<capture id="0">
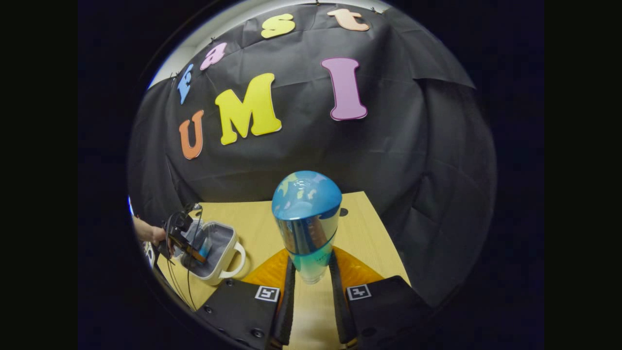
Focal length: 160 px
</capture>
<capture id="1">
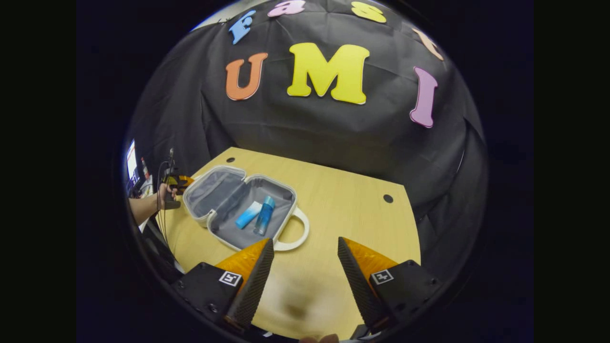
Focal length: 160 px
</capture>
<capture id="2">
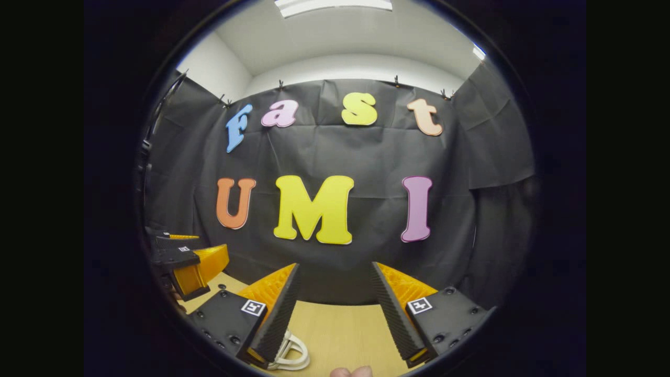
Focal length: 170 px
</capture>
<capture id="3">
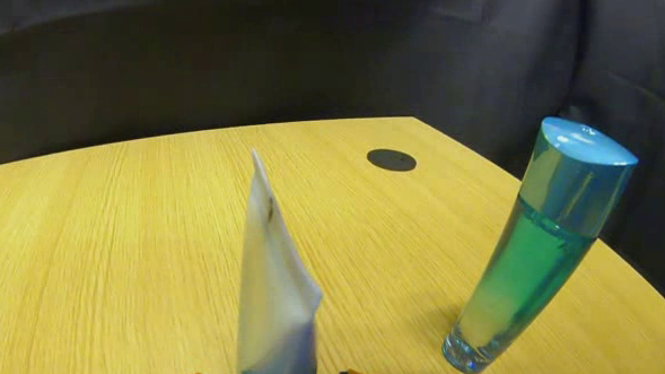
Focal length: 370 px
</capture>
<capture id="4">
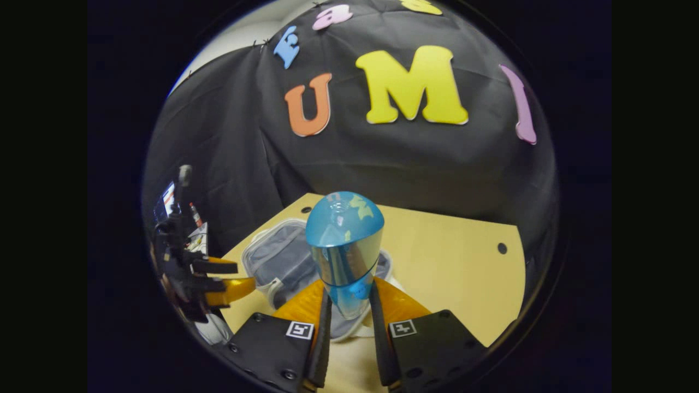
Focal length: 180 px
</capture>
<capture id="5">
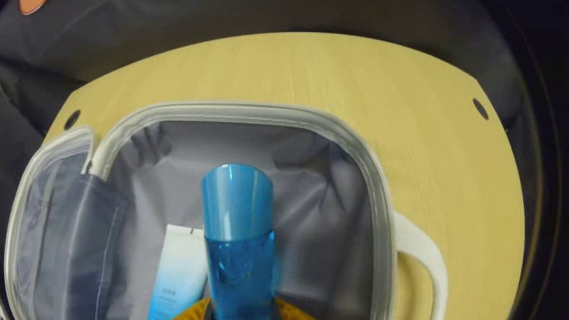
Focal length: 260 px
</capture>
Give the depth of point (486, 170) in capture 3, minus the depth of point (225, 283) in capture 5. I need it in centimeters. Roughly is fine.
28 centimeters
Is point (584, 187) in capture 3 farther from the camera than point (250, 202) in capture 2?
no
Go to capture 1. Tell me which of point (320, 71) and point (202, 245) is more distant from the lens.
point (320, 71)
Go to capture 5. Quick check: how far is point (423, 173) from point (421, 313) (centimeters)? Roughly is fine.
approximately 16 centimeters
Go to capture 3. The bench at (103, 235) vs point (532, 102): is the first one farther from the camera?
no
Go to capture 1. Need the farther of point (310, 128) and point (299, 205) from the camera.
point (310, 128)
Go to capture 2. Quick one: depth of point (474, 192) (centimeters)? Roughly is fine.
approximately 63 centimeters
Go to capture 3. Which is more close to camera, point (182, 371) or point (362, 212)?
point (182, 371)
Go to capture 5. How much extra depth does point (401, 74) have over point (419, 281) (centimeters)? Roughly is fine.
approximately 16 centimeters
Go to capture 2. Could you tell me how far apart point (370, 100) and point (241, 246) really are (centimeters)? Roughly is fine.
approximately 105 centimeters
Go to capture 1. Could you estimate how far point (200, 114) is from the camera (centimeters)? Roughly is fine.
approximately 63 centimeters
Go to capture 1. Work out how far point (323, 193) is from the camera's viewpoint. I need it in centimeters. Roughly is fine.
approximately 62 centimeters
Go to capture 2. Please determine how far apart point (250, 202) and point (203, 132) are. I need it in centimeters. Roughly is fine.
approximately 57 centimeters
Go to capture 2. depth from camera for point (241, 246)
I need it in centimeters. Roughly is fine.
approximately 75 centimeters
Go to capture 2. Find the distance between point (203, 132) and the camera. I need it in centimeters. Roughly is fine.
approximately 68 centimeters
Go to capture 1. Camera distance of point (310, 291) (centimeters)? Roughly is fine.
approximately 31 centimeters
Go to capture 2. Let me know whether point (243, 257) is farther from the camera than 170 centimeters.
no
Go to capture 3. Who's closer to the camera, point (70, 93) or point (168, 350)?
point (168, 350)
